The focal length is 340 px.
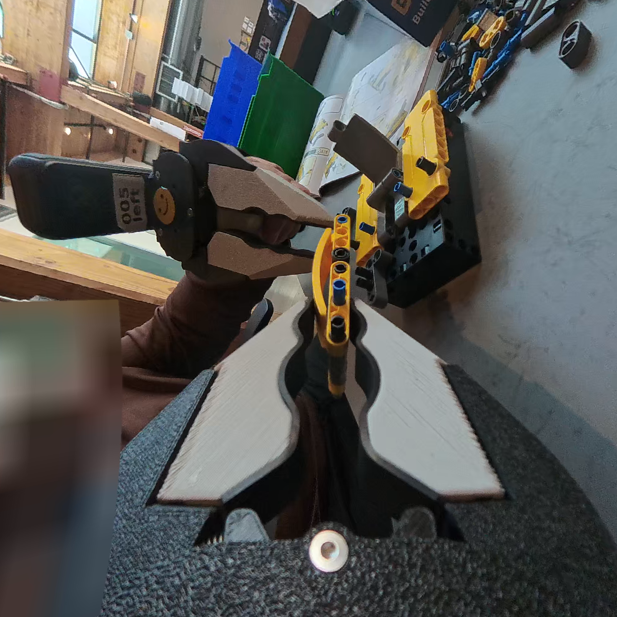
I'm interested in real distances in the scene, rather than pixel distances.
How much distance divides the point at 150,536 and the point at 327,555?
0.100 ft

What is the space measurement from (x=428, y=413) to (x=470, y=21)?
10.04 inches

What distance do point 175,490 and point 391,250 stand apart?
157mm

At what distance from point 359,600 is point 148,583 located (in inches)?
1.18

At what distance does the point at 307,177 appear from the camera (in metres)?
0.445

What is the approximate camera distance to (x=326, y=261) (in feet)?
0.506

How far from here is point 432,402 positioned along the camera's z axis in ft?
0.264

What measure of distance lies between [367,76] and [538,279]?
1.106 feet

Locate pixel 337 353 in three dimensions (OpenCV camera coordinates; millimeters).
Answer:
(12, 17, 123)

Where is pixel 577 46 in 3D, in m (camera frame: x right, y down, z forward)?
(0.108, -0.104, 0.136)

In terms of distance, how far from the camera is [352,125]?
0.189m

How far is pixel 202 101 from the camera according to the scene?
13.525 feet

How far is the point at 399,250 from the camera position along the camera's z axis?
0.180 meters

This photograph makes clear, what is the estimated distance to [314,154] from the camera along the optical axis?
446 mm

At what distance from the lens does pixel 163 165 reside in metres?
0.255

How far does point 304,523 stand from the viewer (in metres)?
0.339

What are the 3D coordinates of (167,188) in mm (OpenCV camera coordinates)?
(-100, -84, 259)
